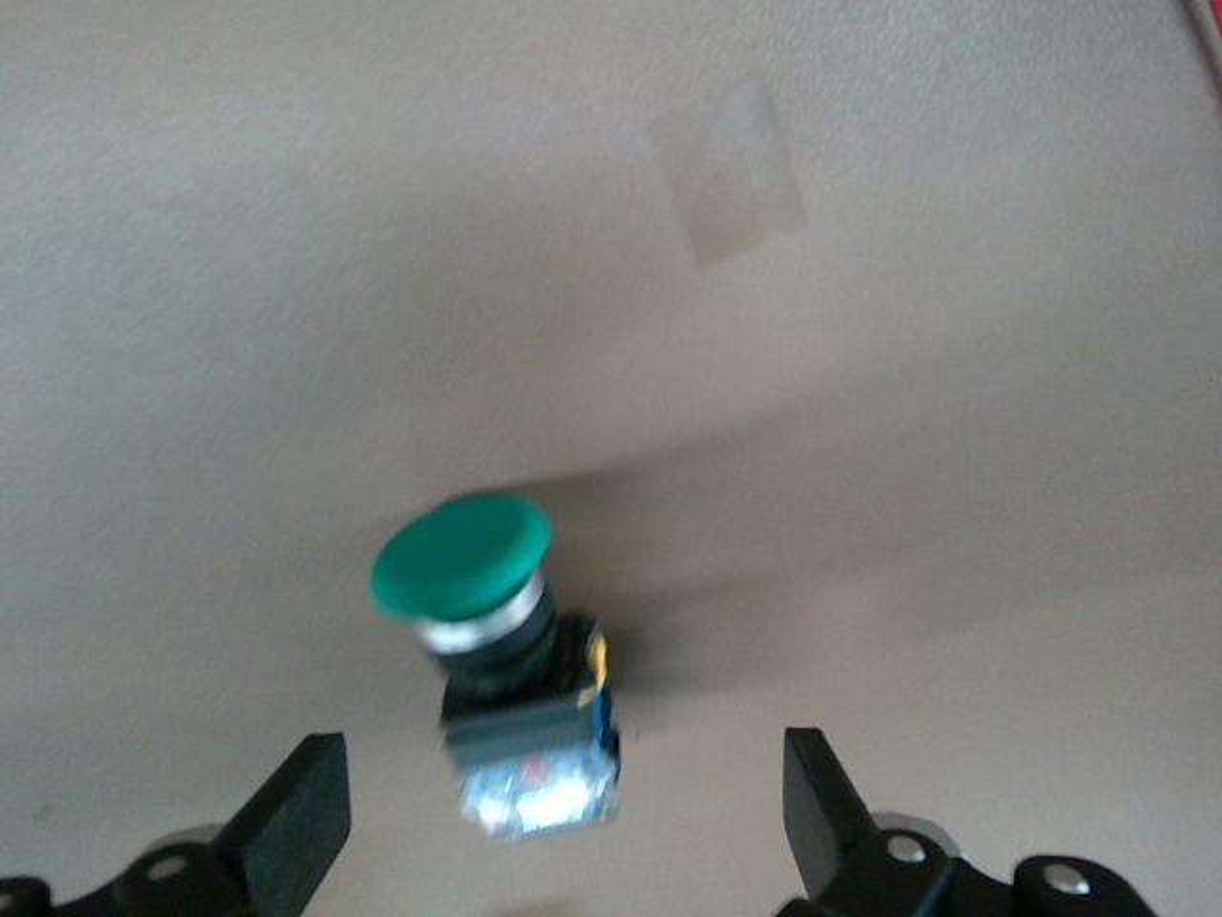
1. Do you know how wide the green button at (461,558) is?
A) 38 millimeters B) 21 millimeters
A)
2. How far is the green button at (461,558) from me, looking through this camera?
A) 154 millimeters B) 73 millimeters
A)
